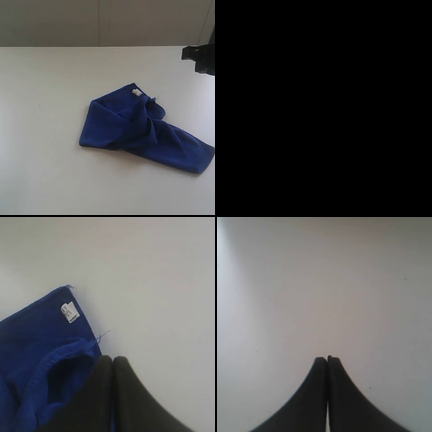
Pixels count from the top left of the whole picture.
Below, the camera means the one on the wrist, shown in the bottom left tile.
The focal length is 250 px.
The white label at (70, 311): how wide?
0.018 m

